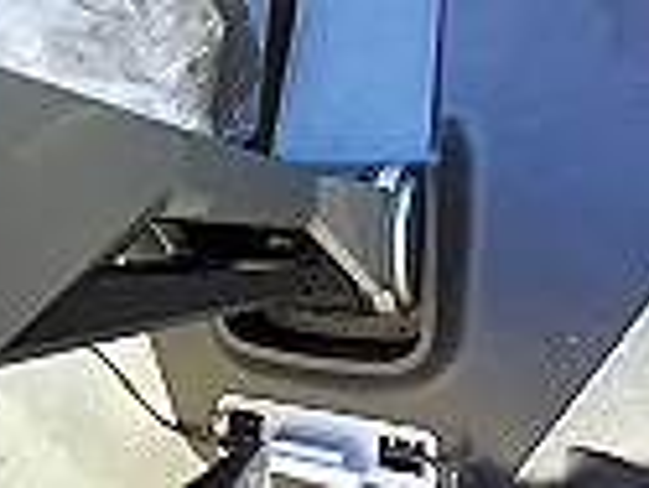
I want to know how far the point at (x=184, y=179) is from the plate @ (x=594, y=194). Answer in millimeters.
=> 311 mm
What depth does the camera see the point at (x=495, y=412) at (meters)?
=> 0.36 m
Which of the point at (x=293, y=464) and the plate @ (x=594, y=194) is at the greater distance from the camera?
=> the point at (x=293, y=464)
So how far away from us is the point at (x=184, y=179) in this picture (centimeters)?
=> 17 cm
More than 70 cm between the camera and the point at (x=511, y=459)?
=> no
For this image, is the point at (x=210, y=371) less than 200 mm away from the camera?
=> no
